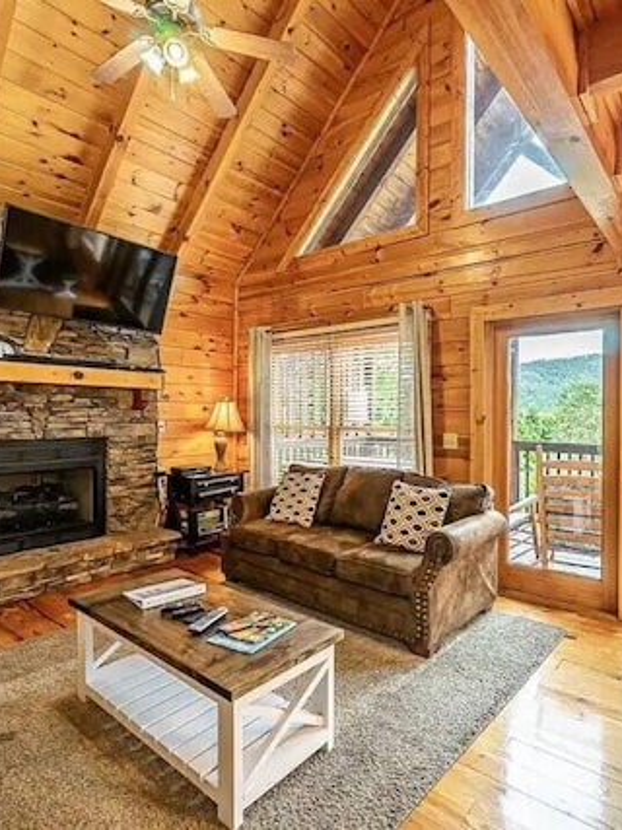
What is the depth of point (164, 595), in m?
2.382
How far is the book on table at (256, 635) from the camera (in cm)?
199.7
